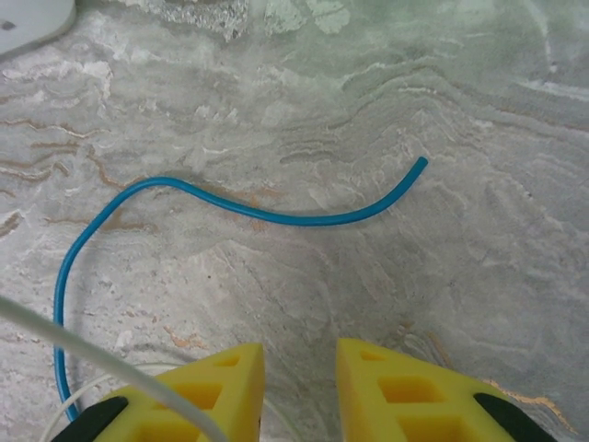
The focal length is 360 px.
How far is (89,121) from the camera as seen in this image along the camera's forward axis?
137mm

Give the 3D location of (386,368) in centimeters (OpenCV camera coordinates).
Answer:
(1.9, 3.0, 7.3)

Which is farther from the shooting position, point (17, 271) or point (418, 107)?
point (17, 271)

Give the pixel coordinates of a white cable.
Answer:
[98,354]

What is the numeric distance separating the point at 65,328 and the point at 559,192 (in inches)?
6.47

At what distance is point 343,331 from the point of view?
107 mm

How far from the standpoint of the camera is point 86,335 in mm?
125

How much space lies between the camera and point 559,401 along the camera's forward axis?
9.3 cm

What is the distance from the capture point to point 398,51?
115mm

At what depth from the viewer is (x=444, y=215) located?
10.5cm

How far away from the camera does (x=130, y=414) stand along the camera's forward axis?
0.193 ft

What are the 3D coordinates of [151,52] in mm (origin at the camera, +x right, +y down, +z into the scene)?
(-55, -64, 135)

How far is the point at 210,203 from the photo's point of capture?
0.398 feet

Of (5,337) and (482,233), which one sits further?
(5,337)

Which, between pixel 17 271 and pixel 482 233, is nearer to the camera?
pixel 482 233

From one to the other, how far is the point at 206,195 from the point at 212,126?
25mm

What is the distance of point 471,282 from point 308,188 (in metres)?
0.055

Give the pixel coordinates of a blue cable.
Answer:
[248, 210]

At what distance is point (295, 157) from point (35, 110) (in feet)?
0.363
